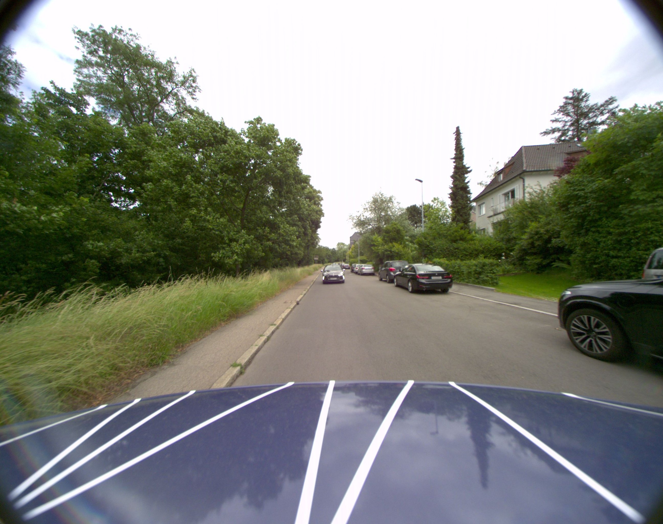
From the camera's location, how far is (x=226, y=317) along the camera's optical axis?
20.3ft

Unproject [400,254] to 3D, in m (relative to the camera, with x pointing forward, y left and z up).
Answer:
(25.15, -7.34, 1.06)

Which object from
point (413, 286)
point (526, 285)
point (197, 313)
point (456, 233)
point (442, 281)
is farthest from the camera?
point (456, 233)

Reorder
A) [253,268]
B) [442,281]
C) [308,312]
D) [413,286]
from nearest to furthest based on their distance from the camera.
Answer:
[308,312], [442,281], [413,286], [253,268]

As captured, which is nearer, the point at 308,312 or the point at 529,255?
the point at 308,312

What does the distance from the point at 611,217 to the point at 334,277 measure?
13.7m

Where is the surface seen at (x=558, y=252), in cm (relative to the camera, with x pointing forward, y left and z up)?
(1272, -1233, 68)

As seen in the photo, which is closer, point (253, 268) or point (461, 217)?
point (461, 217)

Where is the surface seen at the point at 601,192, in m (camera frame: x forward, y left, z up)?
(8.31, -9.59, 2.57)

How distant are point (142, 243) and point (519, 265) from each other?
21982mm

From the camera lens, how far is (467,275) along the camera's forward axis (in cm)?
1302

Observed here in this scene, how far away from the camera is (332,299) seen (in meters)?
10.7

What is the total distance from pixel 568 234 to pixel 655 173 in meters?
3.28

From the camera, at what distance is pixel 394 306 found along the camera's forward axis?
8620 millimetres

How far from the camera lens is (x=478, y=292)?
1095 cm

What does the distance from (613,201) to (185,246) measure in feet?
75.7

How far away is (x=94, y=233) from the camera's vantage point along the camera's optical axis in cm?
952

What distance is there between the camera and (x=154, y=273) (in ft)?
46.3

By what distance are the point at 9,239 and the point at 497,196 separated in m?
34.2

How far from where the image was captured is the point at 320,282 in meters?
20.9

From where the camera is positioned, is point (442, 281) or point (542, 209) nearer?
point (442, 281)

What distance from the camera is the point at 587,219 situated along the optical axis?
897 cm

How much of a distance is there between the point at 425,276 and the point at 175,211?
1841cm
